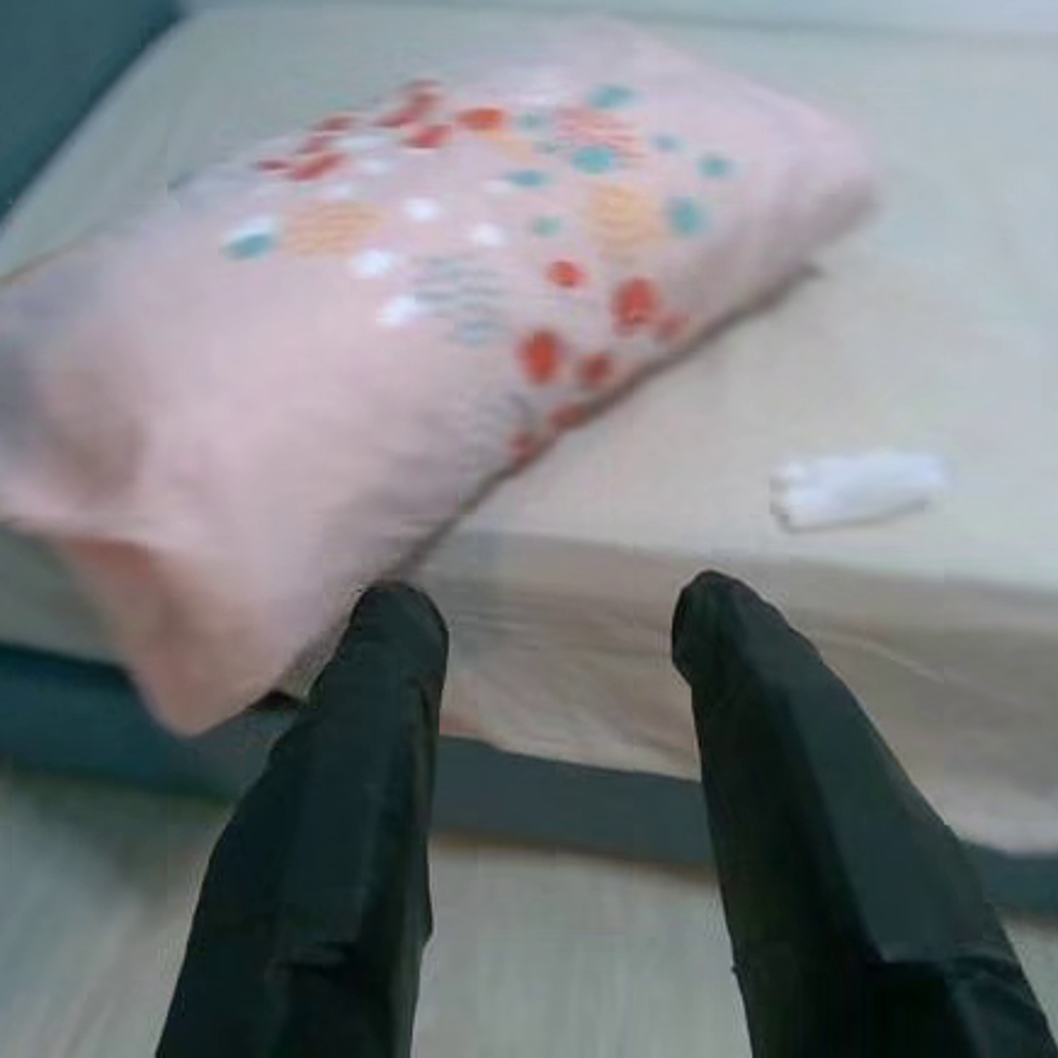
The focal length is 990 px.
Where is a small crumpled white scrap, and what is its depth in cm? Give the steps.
Pixel: (860, 486)
Opposite edges: (773, 498), (947, 478)
Size in the image = sqrt((947 - 773)^2 + (498 - 478)^2) = 175 px
Physical size: about 11.3 cm
Distance = focal length * physical size / size in the image = 990 * 11.3 / 175 = 63.9 cm
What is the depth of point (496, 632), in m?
0.628
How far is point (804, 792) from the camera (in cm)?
7.2
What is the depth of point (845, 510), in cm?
59.8
